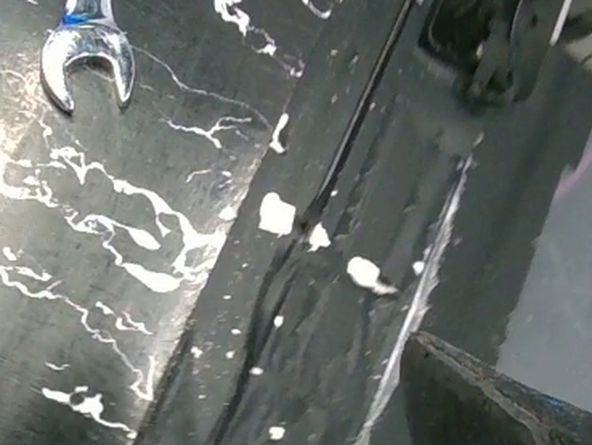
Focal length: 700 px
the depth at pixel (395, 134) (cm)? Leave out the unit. 38.4
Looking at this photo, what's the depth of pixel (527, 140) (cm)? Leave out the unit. 41.0
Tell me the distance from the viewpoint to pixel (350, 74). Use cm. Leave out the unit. 38.0
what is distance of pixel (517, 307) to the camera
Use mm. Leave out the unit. 385
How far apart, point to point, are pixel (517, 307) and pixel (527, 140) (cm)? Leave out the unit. 9.5
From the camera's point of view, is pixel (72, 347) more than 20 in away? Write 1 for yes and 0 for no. 0
